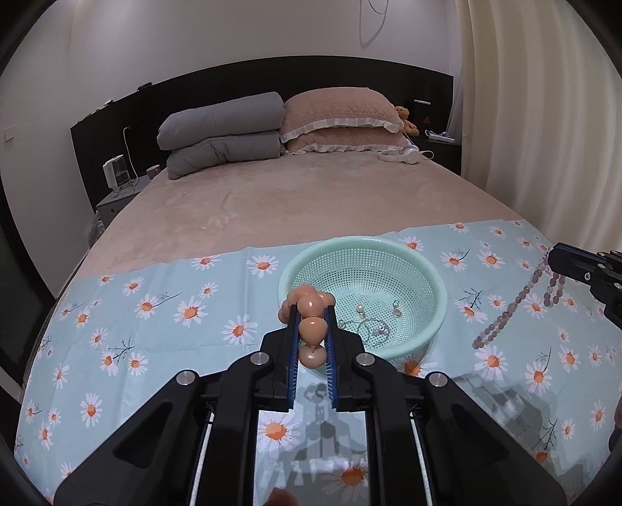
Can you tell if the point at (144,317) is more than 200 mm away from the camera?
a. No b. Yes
b.

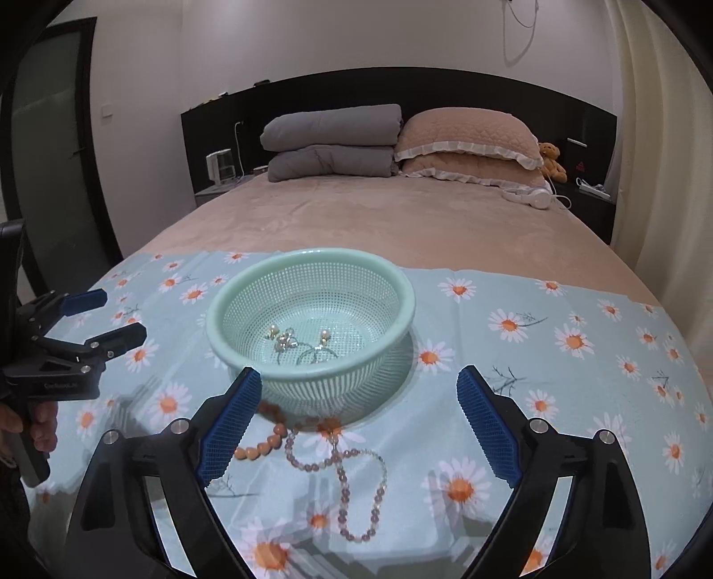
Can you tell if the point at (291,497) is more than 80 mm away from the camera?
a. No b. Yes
b.

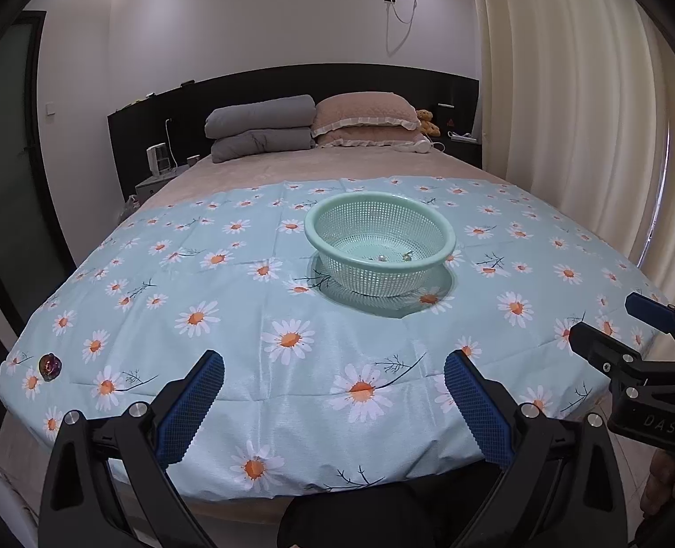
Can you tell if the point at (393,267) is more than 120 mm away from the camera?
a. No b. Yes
b.

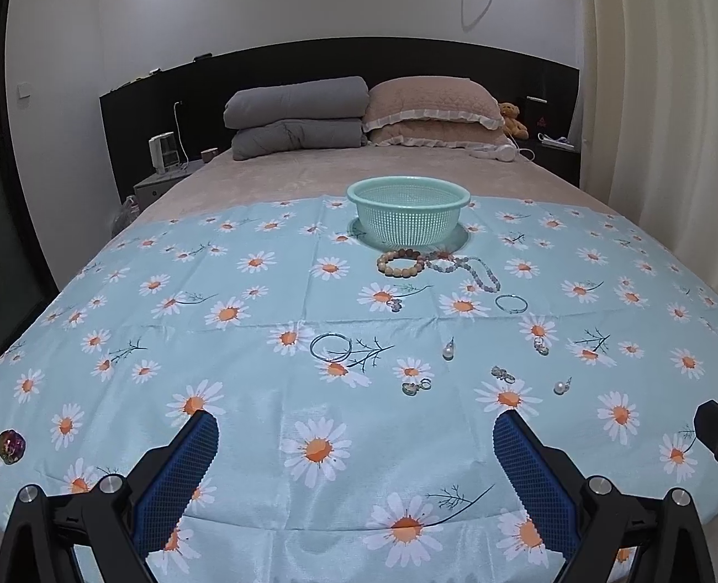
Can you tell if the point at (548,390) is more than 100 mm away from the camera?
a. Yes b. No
a.

